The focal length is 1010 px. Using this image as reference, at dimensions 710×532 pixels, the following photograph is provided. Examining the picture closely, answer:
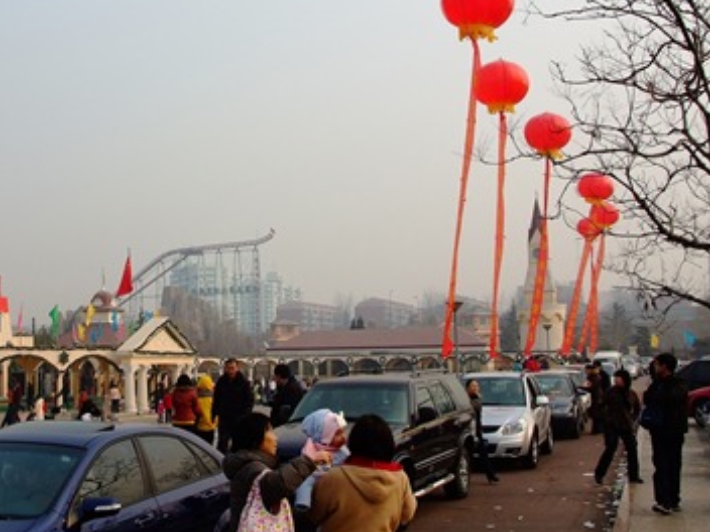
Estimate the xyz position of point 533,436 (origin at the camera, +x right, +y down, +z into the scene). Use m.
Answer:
(3.05, 2.96, 17.94)

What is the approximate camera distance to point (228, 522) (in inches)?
306

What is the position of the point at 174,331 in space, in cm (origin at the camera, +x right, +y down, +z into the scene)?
(-941, 343, 5176)

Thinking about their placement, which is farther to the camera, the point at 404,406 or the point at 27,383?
the point at 27,383

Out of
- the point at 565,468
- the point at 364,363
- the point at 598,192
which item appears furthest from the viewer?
the point at 364,363

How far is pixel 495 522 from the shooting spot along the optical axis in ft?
40.3

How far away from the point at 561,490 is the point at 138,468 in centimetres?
946

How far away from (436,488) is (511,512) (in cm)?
103

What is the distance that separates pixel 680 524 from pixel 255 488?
7897mm

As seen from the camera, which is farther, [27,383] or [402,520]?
[27,383]

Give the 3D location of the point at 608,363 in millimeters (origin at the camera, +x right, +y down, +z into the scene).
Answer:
(14135, 5571, 59176)

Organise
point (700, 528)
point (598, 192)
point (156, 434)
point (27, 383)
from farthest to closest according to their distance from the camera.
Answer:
point (27, 383), point (598, 192), point (700, 528), point (156, 434)

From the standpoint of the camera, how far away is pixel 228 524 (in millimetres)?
7754

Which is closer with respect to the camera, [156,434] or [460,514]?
[156,434]

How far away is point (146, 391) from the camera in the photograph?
4946 cm

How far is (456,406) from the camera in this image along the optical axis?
14443 mm

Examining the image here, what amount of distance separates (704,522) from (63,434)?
795 cm

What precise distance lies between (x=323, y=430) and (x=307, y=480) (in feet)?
0.97

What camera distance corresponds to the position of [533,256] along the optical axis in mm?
82025

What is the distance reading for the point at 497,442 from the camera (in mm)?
17336

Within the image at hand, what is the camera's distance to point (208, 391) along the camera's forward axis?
1574 cm

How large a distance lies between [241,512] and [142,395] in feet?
147

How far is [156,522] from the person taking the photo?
6889 millimetres
